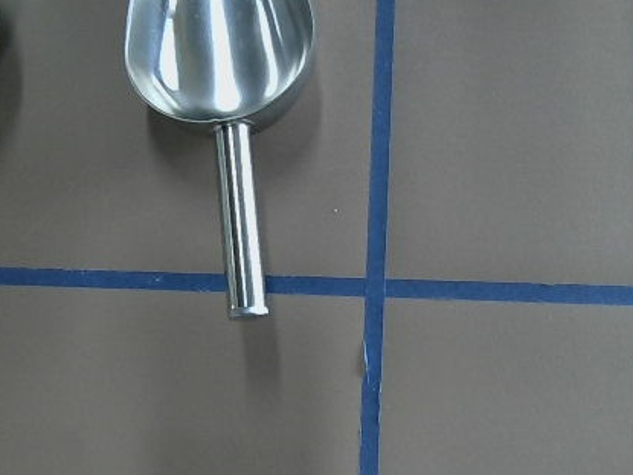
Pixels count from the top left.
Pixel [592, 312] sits 36.3 cm from the camera.
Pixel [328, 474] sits 36.5 cm from the camera.
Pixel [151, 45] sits 36.7 cm from the camera.
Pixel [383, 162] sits 38.2 cm from the camera.
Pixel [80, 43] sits 40.5 cm from the camera.
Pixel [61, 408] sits 38.1 cm from the camera.
